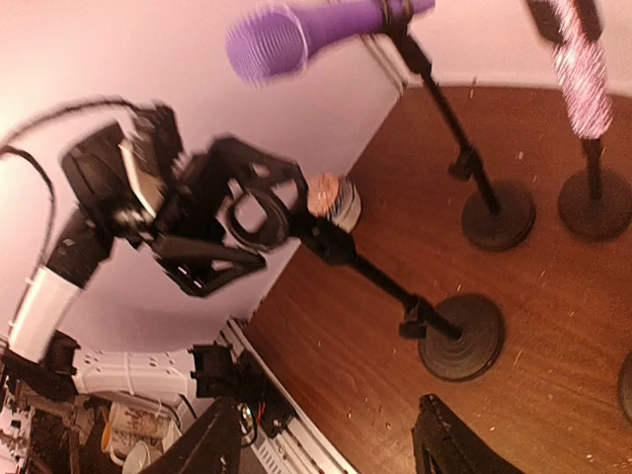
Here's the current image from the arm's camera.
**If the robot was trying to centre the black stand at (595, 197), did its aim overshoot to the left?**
Yes

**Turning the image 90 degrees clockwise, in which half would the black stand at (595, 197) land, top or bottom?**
Bottom

